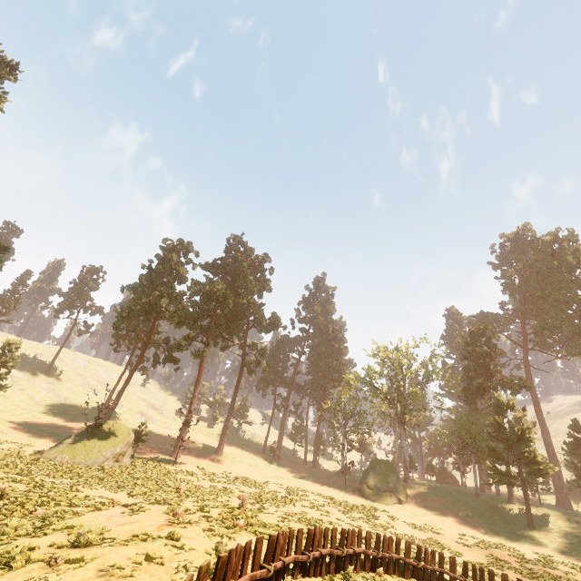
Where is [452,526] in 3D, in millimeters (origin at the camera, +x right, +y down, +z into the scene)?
(17327, 25190, 31062)

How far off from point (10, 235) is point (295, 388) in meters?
71.6

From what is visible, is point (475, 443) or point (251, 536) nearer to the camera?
point (251, 536)

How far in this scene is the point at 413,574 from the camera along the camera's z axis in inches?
494

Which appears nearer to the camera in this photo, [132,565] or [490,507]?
[132,565]

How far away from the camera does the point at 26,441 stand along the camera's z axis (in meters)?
28.5

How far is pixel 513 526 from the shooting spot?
3188 centimetres

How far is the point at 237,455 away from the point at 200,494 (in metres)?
29.5

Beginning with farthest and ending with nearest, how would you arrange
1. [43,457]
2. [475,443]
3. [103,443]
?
1. [475,443]
2. [103,443]
3. [43,457]

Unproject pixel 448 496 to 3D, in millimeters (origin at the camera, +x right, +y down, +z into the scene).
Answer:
(21216, 27538, 38906)

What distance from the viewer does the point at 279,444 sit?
191 ft

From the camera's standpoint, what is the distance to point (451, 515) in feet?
114

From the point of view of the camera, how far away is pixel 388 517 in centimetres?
2859

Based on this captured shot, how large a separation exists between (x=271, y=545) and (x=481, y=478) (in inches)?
2295

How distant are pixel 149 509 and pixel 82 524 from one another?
2.82 metres

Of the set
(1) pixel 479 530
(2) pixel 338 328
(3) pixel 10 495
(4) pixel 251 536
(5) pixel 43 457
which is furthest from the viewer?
(2) pixel 338 328

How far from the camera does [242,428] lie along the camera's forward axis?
72438 millimetres

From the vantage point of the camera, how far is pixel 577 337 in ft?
163

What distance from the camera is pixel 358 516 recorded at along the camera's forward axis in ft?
87.1

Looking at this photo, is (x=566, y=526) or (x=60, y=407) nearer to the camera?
(x=566, y=526)

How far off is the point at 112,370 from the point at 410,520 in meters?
76.2

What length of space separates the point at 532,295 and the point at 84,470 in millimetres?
75616

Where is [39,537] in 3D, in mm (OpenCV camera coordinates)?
(-7662, 7551, 8867)
